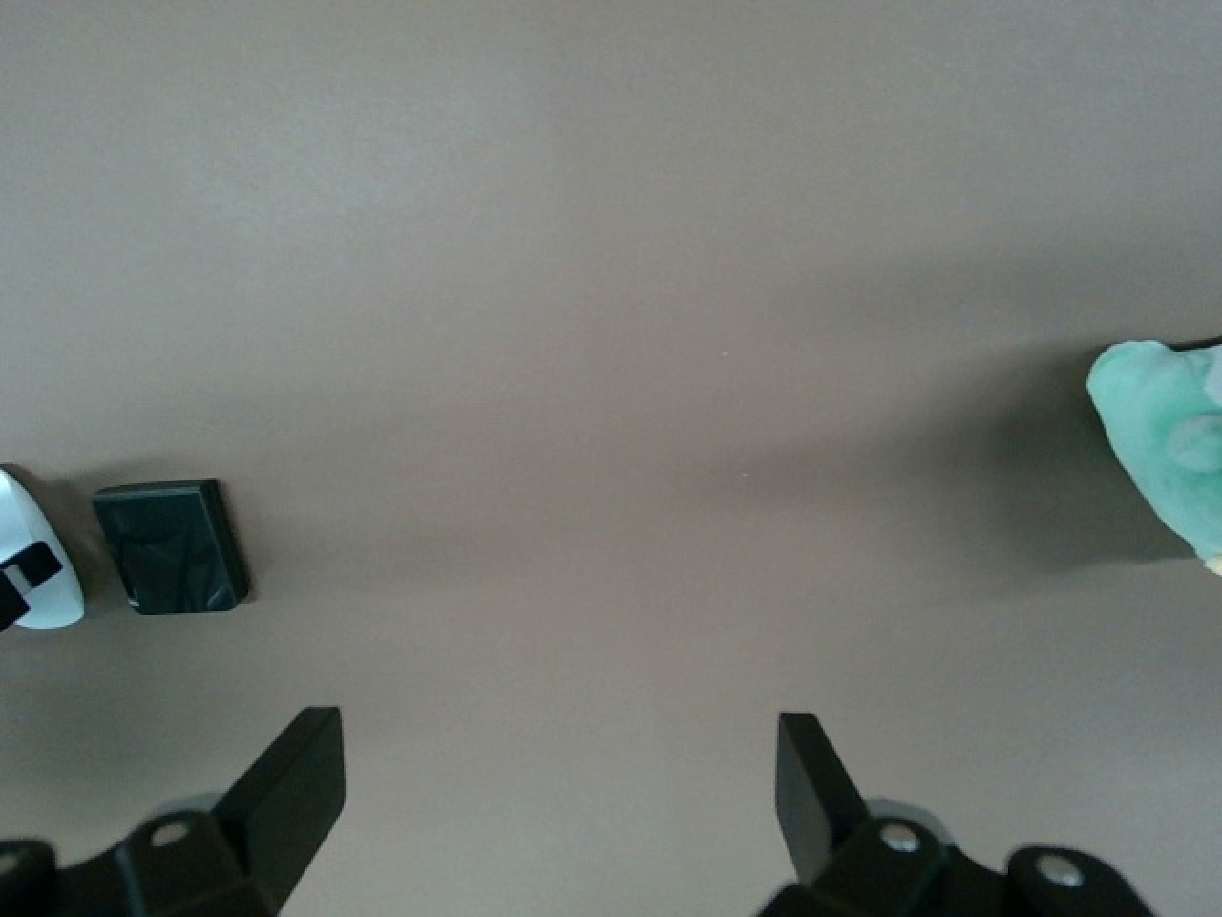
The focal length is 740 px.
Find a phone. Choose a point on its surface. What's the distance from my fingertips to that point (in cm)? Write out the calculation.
Where the fingertips would meet: pixel (567, 730), depth ≈ 16.4 cm
Phone: pixel (172, 545), depth ≈ 44.5 cm
Ahead = object depth − fingertip depth = 44.5 − 16.4 = 28.1 cm
Right of the fingertips ≈ -25.8 cm
Down from the fingertips ≈ -0.9 cm
Distance = √(ahead² + right² + down²) = √(28.1² + (-25.8)² + (-0.9)²) = 38.2 cm
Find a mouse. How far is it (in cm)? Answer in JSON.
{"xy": [37, 566], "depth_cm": 44.6}
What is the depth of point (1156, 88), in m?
0.335
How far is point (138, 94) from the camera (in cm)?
37.4
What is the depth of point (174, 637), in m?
0.488
